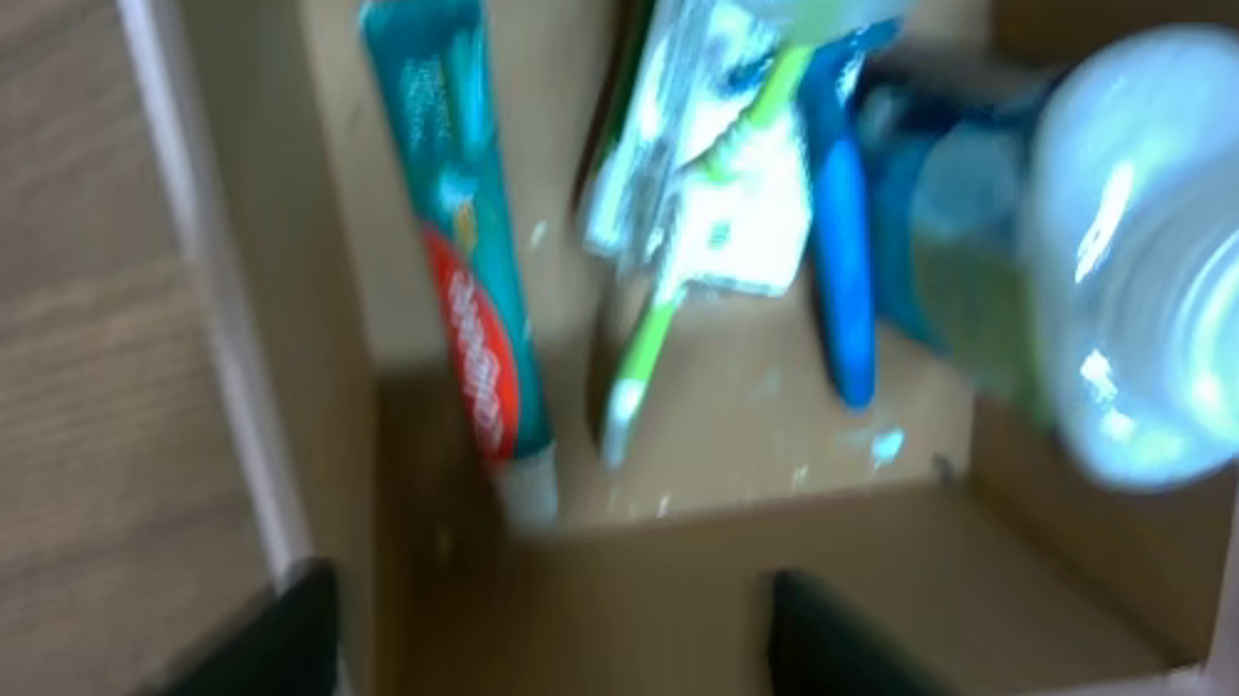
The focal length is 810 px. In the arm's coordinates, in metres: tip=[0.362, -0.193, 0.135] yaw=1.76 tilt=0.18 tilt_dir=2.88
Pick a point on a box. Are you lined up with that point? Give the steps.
Box: pixel (1079, 598)
Spot straight below the gripper: (521, 302)
Gap right in the image ≈ 0.142 m
Gap up in the image ≈ -0.068 m
Image right, in the arm's axes = (cos(yaw), sin(yaw)) = (cos(1.76), sin(1.76)) = (-0.188, 0.982)
Image up, in the arm's axes = (-sin(yaw), cos(yaw)) = (-0.982, -0.188)
Move = gap right × image right + gap up × image up = 0.142 × (-0.188, 0.982) + (-0.068) × (-0.982, -0.188) = (0.040, 0.152) m
Goal = tip + move = (0.362, -0.193) + (0.040, 0.152) = (0.402, -0.041) m
Length of the move = √(0.040² + 0.152²) = 0.157 m
Lined up (within 0.02 m)? 0.157 ≥ 0.02, so no
